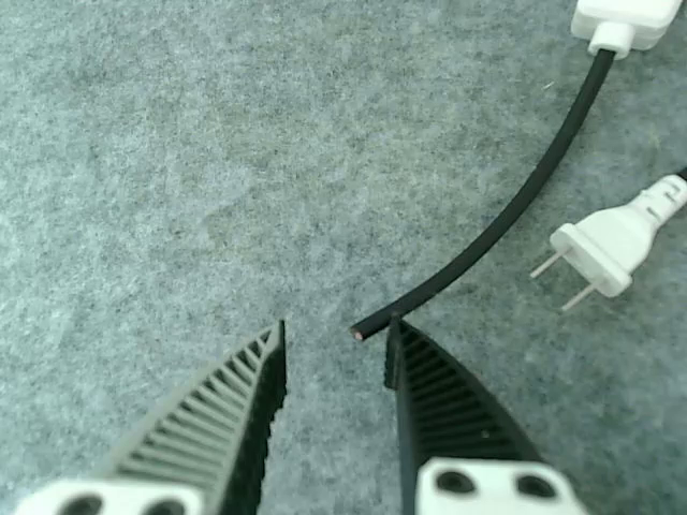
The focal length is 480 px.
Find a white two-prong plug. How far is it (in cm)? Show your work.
Pixel: (600, 240)
Edges: (600, 211), (631, 276)
Apparent size = √((631 - 600)² + (276 - 211)²) = 72 px
Actual size ≈ 2.0 cm
Distance = focal length × actual size / apparent size = 480 × 2.0 / 72 = 13.3 cm
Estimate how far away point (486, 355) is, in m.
0.147
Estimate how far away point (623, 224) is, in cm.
13.8
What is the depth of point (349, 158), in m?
0.173
